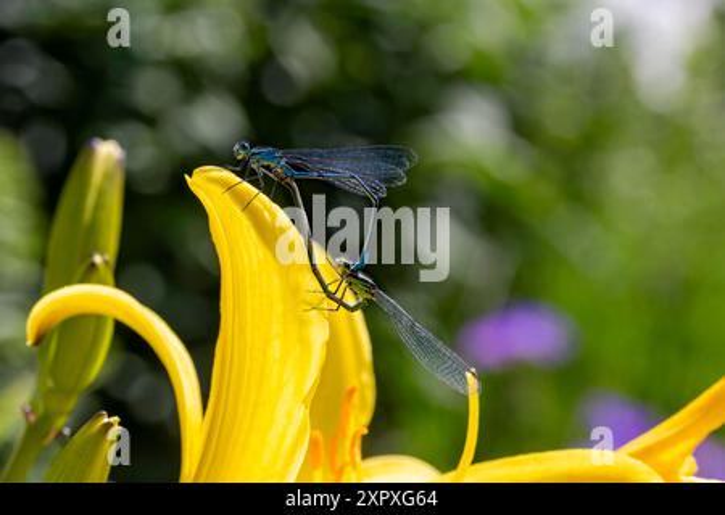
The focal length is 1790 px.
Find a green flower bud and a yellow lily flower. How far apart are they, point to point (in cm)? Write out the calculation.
Green flower bud: pixel (79, 266), depth ~ 25.8 cm
Yellow lily flower: pixel (244, 345), depth ~ 22.9 cm
Offset in the image plane ~ 2.8 cm
Depth offset = 25.8 - 22.9 = 2.9 cm
Distance = sqrt(offset in the image plane**2 + depth offset**2) = sqrt(2.8**2 + 2.9**2) = 4.0 cm
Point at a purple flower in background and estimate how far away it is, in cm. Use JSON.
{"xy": [517, 337], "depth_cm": 60.1}
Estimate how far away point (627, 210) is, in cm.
68.6
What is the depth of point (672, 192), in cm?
69.2
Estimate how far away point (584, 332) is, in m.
0.618
